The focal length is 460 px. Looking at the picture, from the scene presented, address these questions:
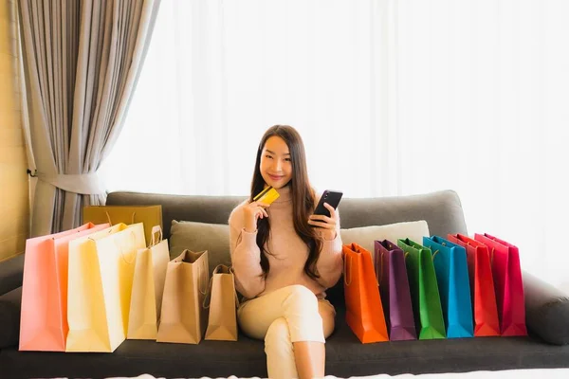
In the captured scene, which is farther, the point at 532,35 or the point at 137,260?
the point at 532,35

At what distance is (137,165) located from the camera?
2600mm

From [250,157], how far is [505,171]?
1462 mm

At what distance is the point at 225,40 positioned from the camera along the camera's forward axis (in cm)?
254

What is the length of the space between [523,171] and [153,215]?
80.8 inches

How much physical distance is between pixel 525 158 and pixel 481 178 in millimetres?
274

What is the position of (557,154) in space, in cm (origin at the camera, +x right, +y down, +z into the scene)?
(155, -20, 262)

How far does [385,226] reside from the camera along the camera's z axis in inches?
82.8

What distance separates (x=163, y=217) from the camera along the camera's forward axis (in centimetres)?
224

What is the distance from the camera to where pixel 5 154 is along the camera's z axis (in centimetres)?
229

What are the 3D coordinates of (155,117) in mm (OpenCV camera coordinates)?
(-725, -401, 2578)

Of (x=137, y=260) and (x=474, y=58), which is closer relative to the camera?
(x=137, y=260)

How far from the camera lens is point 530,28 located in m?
2.57

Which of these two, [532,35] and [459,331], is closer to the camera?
[459,331]

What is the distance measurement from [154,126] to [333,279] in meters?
1.39

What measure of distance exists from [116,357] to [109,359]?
0.02m

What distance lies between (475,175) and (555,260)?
68cm

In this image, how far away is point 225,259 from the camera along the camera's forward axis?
2.06 meters

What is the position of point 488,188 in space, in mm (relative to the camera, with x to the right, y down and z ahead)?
(1173, -8, 2643)

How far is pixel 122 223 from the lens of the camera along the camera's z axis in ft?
6.47

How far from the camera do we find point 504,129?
2.62 meters
